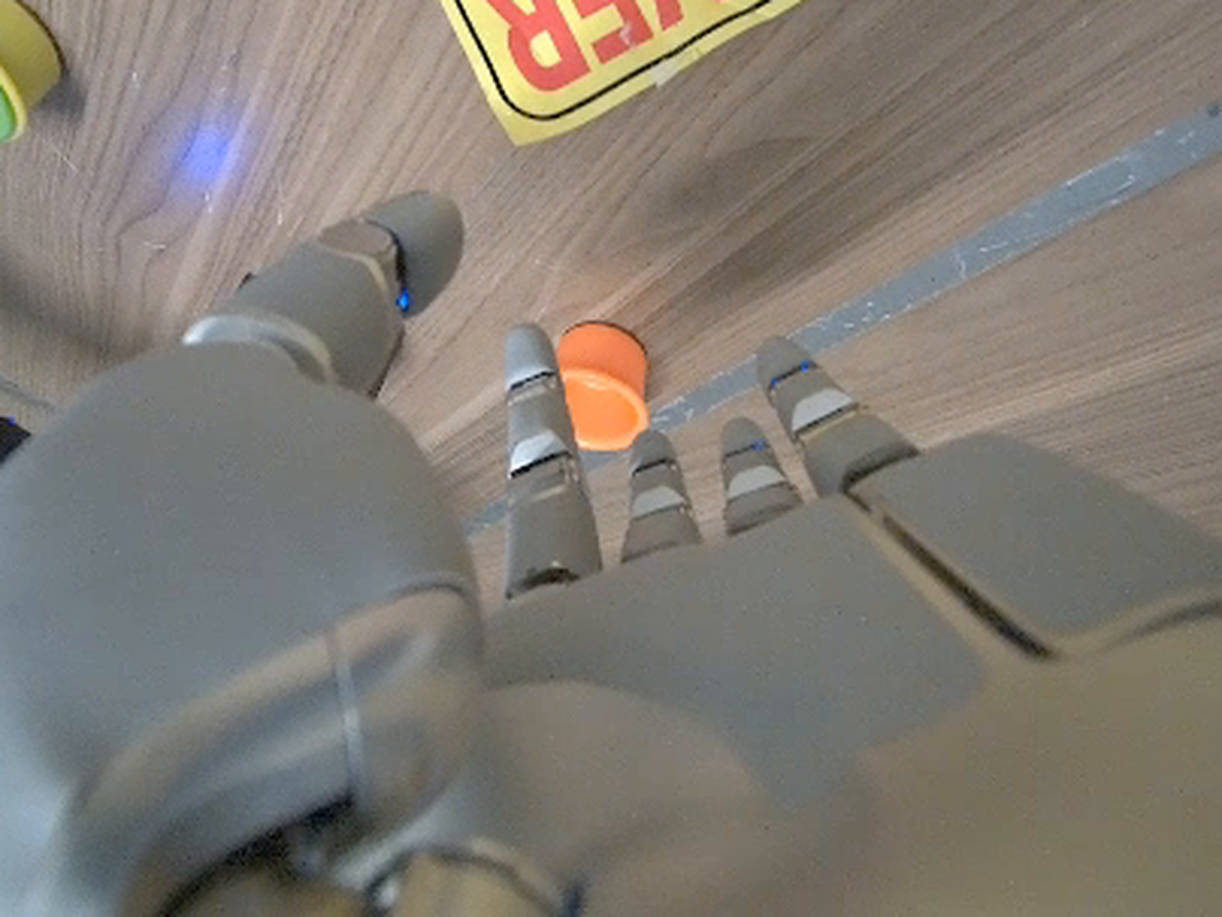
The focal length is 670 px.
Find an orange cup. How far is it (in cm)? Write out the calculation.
Pixel: (600, 355)
Edges: (600, 325), (606, 448)
Apparent span = sqrt((606 - 600)**2 + (448 - 325)**2) = 123 px
Actual span ~ 6.0 cm
Depth = focal length * actual span / apparent span = 670 * 6.0 / 123 = 32.7 cm
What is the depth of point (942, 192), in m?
0.25
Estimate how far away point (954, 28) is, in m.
0.21
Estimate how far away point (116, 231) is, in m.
0.38
